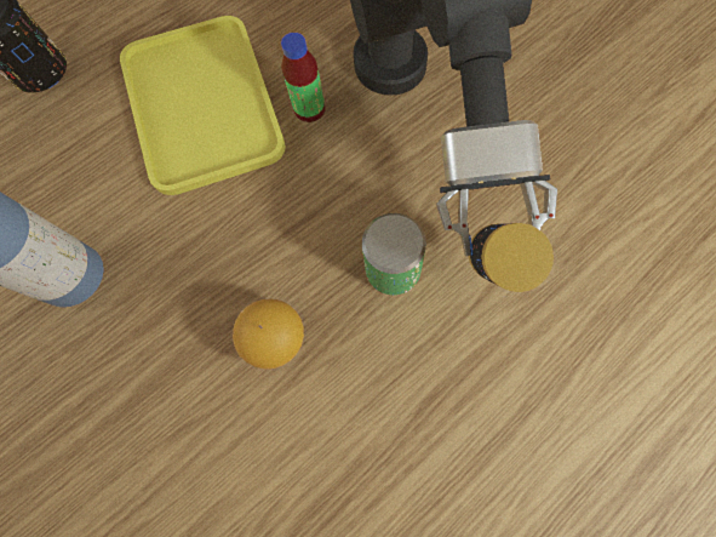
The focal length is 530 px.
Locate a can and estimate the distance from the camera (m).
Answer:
(394, 252), 0.603 m

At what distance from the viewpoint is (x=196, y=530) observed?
636mm

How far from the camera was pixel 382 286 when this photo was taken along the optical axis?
0.667 metres

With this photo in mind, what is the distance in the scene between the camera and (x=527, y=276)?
49.1cm

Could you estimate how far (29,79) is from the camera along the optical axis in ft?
2.584

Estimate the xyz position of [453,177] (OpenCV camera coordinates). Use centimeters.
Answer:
(10.0, -9.5, 54.4)

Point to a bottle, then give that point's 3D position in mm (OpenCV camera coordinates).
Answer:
[302,79], at (-71, -246, 687)

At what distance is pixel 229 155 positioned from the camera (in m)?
0.770

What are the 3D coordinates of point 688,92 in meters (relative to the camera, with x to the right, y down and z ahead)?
(0.499, -0.265, 0.764)

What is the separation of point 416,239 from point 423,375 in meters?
0.179

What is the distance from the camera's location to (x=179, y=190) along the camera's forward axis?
0.754 metres

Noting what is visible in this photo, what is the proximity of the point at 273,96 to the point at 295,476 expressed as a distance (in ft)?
1.738

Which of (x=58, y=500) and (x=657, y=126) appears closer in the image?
(x=58, y=500)

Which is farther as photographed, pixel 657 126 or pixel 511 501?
pixel 657 126

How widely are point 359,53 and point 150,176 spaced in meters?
0.344

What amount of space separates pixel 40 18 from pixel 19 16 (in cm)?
16.4

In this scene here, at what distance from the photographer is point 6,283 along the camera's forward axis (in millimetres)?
608

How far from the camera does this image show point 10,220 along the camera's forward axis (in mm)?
557
